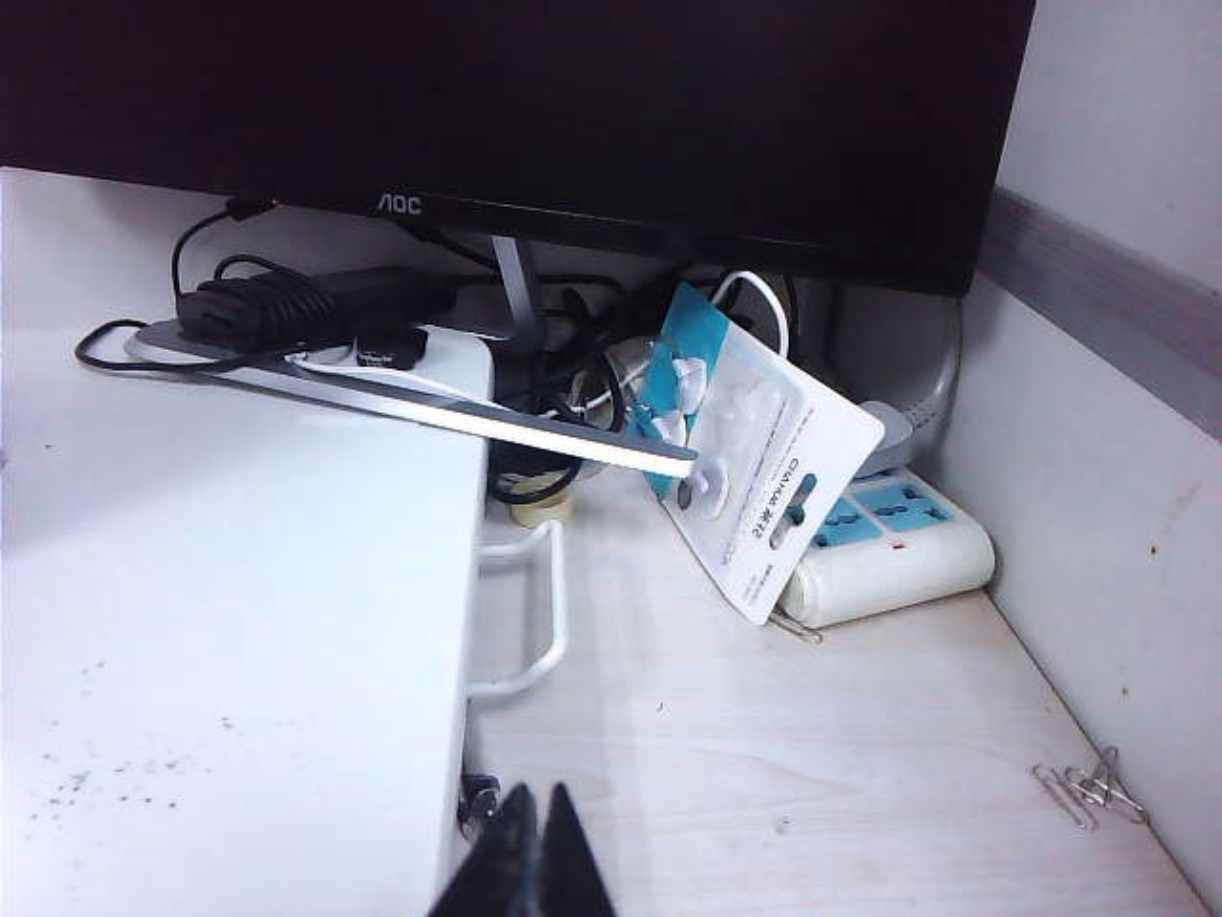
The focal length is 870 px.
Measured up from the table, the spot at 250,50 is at 21.0 centimeters.
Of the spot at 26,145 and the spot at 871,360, the spot at 26,145 is higher.
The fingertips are 16.7 centimeters off the table.
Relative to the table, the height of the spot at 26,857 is 6.1 centimeters.
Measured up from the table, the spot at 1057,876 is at 0.0 centimeters.
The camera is 24.6 centimeters above the table.
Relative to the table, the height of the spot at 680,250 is 13.5 centimeters.
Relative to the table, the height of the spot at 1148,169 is 19.4 centimeters.
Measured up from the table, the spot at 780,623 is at 0.0 centimeters.
